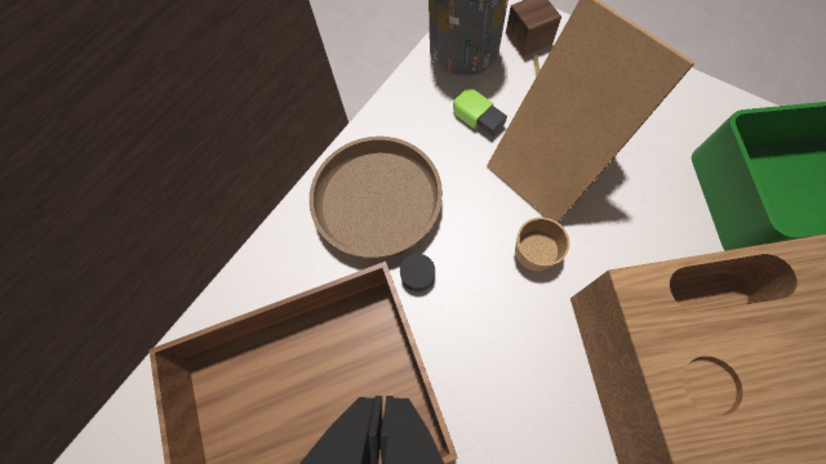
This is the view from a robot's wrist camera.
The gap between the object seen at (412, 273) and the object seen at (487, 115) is 0.12 meters.
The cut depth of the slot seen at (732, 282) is 0.04 meters.
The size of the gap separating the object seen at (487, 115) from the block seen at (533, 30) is 0.07 meters.
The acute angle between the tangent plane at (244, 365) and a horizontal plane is 0 degrees.
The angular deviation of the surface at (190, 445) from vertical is 0 degrees.
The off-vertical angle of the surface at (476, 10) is 0 degrees.
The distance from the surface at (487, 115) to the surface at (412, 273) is 0.15 meters.
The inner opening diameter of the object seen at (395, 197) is 0.10 meters.
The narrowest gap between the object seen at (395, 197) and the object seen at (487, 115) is 0.05 meters.
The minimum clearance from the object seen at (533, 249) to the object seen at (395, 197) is 0.06 meters.
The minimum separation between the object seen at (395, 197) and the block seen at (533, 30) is 0.15 meters.
